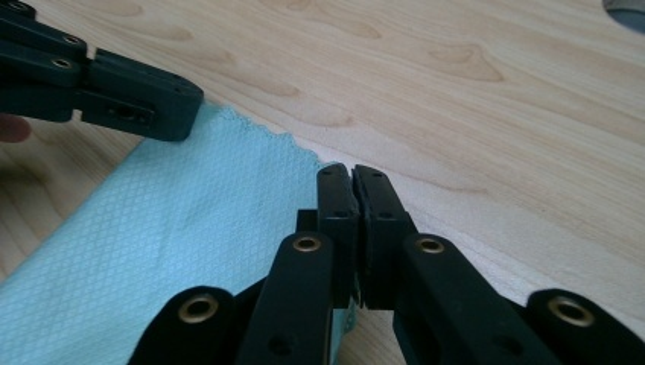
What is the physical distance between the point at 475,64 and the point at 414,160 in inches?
2.64

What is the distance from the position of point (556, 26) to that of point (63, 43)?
0.227 meters

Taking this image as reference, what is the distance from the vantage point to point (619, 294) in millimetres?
111

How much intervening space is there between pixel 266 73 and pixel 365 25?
6.4 centimetres

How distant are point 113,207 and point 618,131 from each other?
203 mm

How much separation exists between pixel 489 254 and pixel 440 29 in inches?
4.96

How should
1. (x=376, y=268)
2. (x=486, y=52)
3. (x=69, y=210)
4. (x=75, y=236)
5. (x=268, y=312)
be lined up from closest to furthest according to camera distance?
(x=268, y=312)
(x=376, y=268)
(x=75, y=236)
(x=69, y=210)
(x=486, y=52)

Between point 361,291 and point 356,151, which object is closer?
point 361,291

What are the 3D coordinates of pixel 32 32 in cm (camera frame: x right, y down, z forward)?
(-10.3, -5.3, 11.7)

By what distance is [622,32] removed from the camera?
6.59 inches

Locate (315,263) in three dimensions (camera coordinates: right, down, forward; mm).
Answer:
(-1, 16, 64)

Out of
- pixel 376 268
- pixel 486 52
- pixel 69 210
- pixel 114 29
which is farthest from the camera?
pixel 114 29

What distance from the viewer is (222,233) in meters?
0.110

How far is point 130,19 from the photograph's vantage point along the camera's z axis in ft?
0.698

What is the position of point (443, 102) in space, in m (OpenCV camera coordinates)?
(0.057, -0.038, 0.156)

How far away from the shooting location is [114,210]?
0.372 feet

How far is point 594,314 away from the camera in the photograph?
5.4 centimetres

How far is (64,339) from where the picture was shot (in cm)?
9.1

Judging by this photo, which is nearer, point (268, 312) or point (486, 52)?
point (268, 312)

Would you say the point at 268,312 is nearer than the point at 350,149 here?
Yes

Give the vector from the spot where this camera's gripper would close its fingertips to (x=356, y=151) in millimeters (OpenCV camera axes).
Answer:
(7, -20, 35)

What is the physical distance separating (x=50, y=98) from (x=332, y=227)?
0.331 ft

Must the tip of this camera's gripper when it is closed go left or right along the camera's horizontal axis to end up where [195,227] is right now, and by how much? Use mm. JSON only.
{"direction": "left", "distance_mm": 51}

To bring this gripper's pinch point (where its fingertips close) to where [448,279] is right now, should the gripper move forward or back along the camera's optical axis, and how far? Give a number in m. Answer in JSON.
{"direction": "back", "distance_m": 0.052}

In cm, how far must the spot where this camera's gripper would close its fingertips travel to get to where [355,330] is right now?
4.4

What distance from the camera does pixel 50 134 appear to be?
6.68 inches

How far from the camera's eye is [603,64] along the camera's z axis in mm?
159
